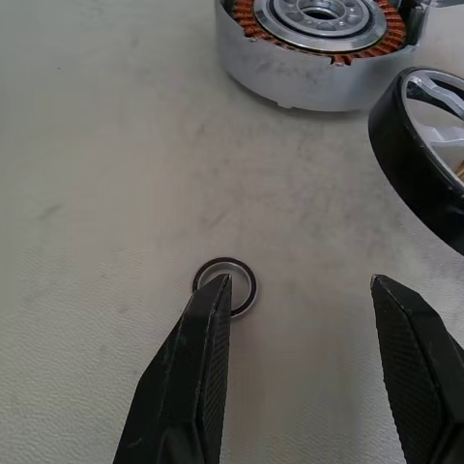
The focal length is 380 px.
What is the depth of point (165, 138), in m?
0.151
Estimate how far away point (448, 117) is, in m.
0.163
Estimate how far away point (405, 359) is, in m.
0.076
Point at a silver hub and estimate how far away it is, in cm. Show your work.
Pixel: (339, 26)
Opposite edges: (263, 26), (386, 26)
Size in pixels = 386 − 263 = 123 px
Actual size ≈ 5.6 cm
Depth = focal length × actual size / size in pixels = 380 × 5.6 / 123 = 17.3 cm
